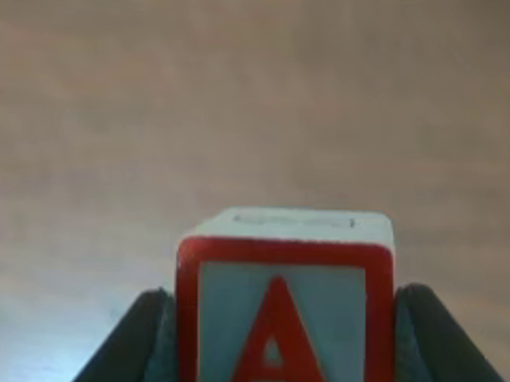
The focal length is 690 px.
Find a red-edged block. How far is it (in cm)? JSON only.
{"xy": [283, 268], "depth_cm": 8.3}
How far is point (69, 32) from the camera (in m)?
0.324
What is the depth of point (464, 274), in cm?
30.3
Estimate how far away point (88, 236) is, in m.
0.312
